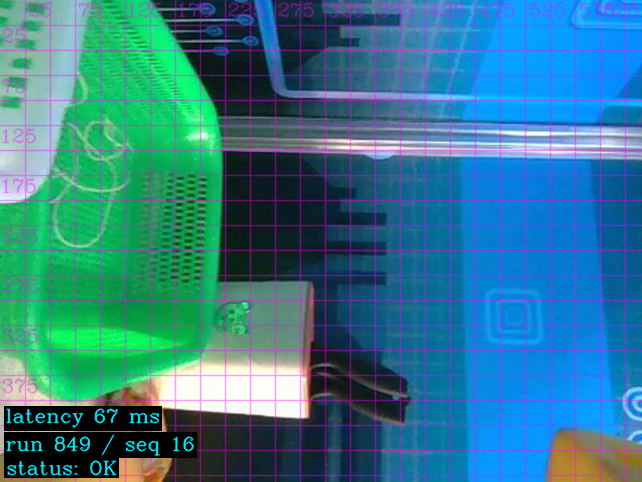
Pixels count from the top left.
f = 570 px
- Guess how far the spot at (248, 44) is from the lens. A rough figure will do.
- 0.67 meters
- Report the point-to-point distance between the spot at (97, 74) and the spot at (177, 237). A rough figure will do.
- 0.20 meters
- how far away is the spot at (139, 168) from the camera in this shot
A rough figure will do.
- 0.62 meters
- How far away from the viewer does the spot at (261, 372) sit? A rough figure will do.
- 0.60 meters
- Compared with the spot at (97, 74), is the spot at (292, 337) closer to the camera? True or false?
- False
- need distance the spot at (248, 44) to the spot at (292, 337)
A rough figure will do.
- 0.34 meters
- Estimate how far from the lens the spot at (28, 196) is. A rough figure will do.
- 0.24 meters
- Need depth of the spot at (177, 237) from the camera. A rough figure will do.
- 0.62 meters
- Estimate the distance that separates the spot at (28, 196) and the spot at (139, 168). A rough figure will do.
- 0.39 meters
